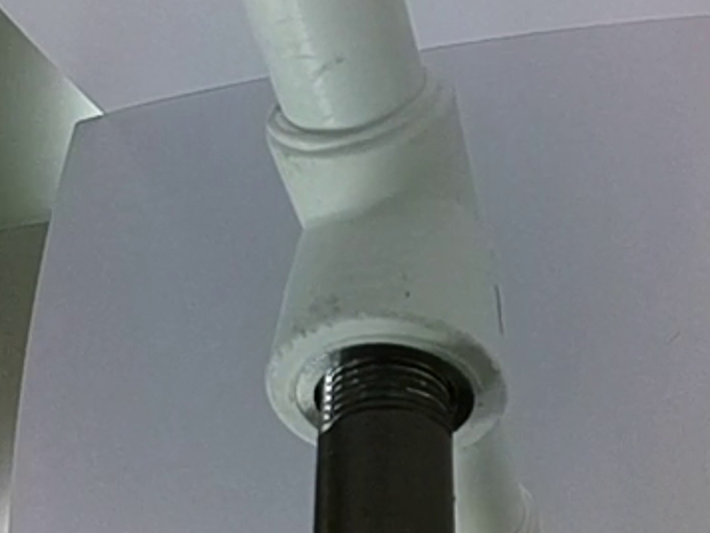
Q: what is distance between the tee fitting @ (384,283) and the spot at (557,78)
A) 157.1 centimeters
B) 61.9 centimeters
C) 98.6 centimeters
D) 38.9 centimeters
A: B)
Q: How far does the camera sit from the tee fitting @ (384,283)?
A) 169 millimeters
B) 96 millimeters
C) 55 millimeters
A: B)
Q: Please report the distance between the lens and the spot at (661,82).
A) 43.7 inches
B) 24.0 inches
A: B)
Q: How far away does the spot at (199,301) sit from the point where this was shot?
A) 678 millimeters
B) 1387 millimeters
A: A)
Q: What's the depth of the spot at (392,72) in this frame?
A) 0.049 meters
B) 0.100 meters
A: B)
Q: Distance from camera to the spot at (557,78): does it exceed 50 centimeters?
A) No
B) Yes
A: B)
